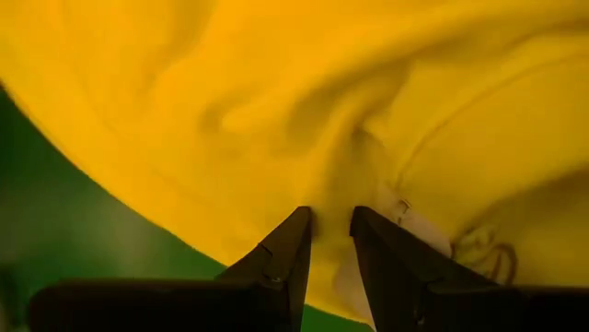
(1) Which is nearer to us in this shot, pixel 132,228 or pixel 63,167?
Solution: Pixel 132,228
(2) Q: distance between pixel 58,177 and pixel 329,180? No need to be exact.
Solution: 23 centimetres
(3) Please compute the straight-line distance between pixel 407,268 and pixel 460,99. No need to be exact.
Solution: 6 centimetres
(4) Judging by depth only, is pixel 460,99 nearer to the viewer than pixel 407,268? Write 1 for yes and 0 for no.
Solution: 0
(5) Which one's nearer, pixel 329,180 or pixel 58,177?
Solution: Pixel 329,180
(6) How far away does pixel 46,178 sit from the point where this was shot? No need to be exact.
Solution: 24 centimetres
